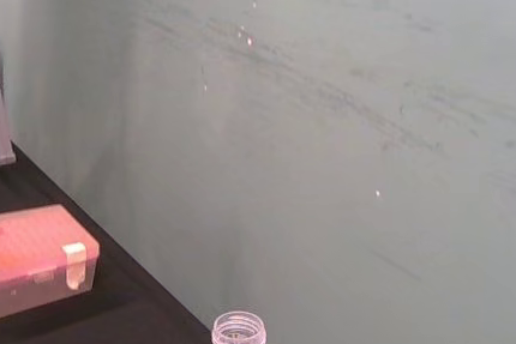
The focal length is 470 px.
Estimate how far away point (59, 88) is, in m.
1.263
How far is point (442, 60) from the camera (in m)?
0.580
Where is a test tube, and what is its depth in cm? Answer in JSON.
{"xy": [232, 327], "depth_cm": 15.0}
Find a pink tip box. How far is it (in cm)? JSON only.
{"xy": [18, 261], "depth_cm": 39.6}
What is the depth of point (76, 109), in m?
1.224
